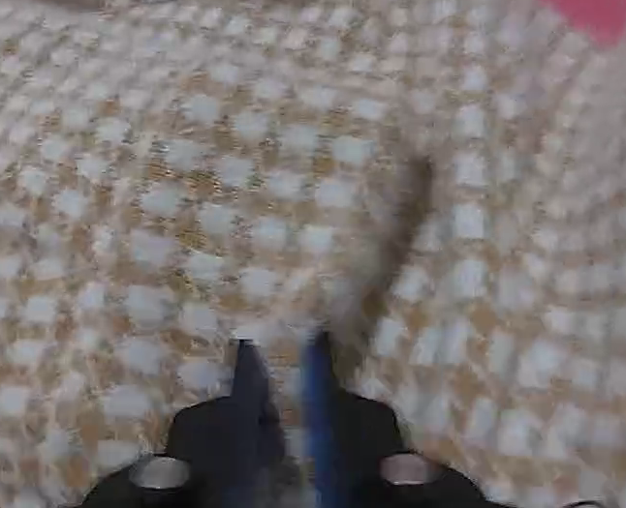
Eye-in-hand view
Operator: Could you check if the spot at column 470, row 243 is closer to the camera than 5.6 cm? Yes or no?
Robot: no
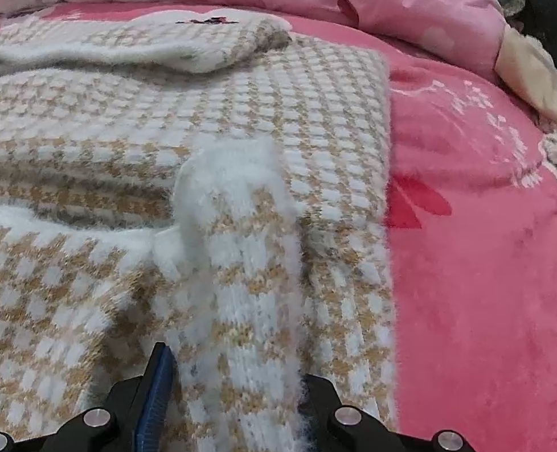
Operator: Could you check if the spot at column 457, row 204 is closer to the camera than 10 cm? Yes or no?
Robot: no
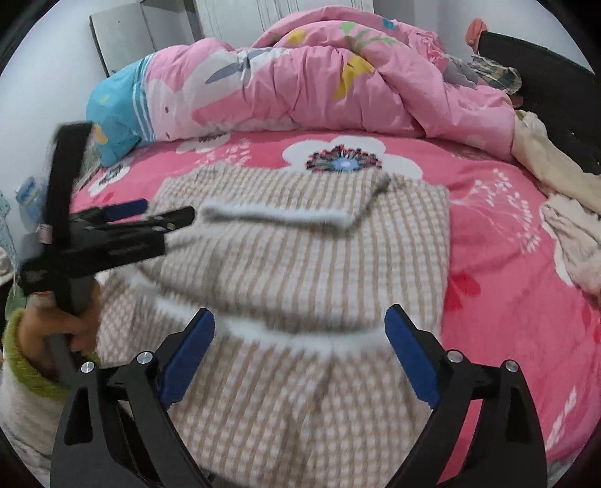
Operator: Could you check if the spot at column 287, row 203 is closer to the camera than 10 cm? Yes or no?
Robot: no
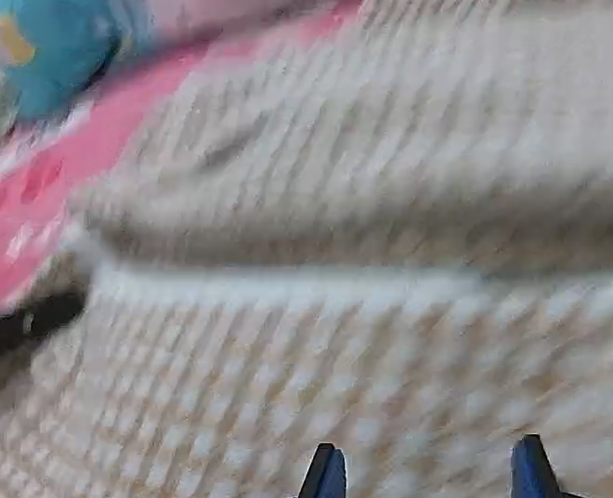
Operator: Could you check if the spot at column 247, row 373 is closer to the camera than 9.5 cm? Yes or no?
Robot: no
